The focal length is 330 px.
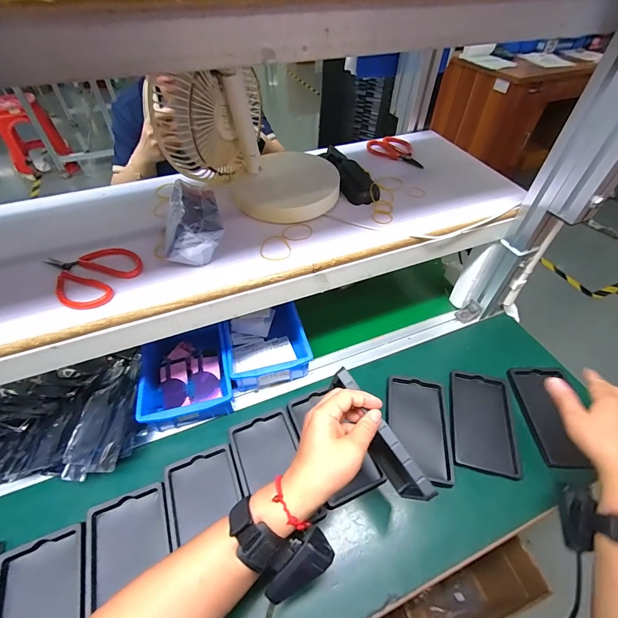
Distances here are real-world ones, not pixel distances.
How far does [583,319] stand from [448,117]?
1501mm

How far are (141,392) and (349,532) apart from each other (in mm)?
345

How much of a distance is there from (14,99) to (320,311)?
246.3 cm

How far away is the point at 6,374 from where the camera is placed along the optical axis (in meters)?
0.348

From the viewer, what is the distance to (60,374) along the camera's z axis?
0.498 metres

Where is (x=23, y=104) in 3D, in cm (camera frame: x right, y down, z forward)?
(-168.8, -121.0, 193.4)

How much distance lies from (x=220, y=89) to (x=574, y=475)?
713 millimetres

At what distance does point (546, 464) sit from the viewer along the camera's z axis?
0.478 metres

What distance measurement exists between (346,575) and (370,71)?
0.834 m

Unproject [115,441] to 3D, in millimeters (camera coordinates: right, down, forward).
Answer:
(-263, 180, 444)

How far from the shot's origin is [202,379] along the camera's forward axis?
537 millimetres

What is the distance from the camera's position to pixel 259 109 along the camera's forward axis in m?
0.519

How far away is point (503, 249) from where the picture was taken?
1.804 feet

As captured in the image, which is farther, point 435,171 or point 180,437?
point 435,171

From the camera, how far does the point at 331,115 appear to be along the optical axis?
1.033 m

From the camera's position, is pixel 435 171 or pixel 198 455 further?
pixel 435 171

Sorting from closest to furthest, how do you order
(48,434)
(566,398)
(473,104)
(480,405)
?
1. (566,398)
2. (48,434)
3. (480,405)
4. (473,104)

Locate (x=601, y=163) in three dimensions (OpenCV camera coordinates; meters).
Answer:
(0.348, -0.173, 0.389)

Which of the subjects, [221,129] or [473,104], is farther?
[473,104]

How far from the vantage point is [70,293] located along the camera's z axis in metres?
0.387

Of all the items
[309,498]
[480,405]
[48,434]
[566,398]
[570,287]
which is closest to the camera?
[309,498]

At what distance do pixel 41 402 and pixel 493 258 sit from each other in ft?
2.481

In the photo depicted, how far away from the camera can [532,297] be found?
1.867 meters
